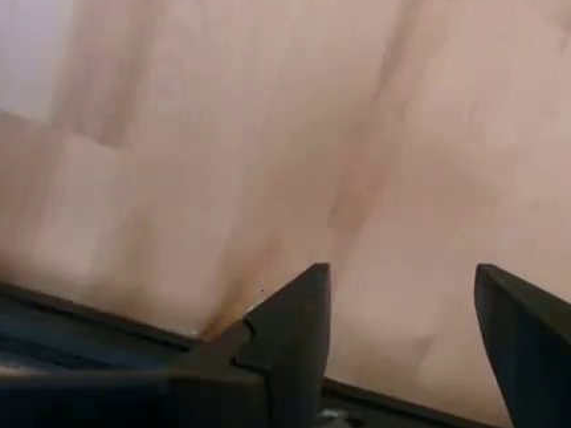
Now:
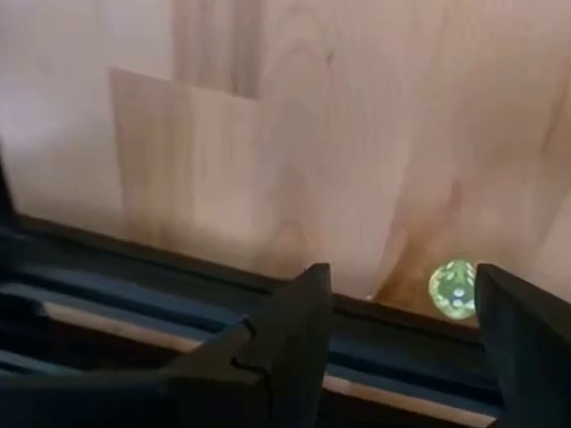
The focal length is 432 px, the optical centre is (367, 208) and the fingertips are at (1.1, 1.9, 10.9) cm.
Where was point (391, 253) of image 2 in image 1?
[215, 294]
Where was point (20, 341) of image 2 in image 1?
out of view
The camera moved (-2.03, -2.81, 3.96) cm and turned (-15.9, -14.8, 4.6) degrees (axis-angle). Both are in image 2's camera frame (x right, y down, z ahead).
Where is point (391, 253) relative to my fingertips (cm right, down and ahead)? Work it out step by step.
Same point in image 1: (215, 294)
Lens distortion: small
Corrected for the turn = (215, 294) rotated by (15.9, 14.8, -4.6) degrees = (337, 178)
Shift in y = 178 − 253 = -75 px
Pixels from centre = 178 − 208 = -30 px
Depth = (focal length × move down − pixels from centre × move ahead) ÷ shift = (432 × (-2.81) − (-30) × 3.96) ÷ (-75) = (-1213.92 − (-118.8)) ÷ (-75) = -1095.12 ÷ (-75) = 14.6 cm
Right of the camera = (x − centre x) × depth ÷ focal length = (391 − 367) × 14.6 ÷ 432 = 0.8 cm
Down from the camera = (y − centre y) × depth ÷ focal length = (253 − 208) × 14.6 ÷ 432 = 1.5 cm
From the fingertips = (right, down, depth) − fingertips = (0.8, 1.5, 14.6) − (1.1, 1.9, 10.9) = (-0.3, -0.4, 3.7) cm
Is that point where the fingertips would close? no
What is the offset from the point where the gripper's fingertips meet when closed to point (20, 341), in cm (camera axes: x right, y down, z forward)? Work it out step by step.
Same point in image 1: out of view, so can't triangulate
Depth by eye ≈ 16.7 cm
Right of the camera ≈ -13.6 cm
Down from the camera ≈ 5.2 cm
From the fingertips = (right, down, depth) − fingertips = (-13.6, 5.2, 16.7) − (1.1, 1.9, 10.9) = (-14.7, 3.3, 5.8) cm
Is that point where the fingertips would close? no
